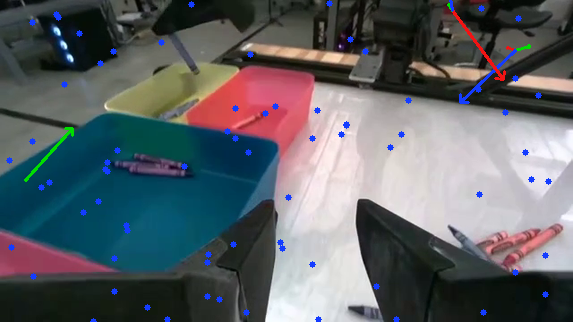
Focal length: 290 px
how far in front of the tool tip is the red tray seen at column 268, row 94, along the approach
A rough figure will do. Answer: About 16 inches.
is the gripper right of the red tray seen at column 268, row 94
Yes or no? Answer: Yes.
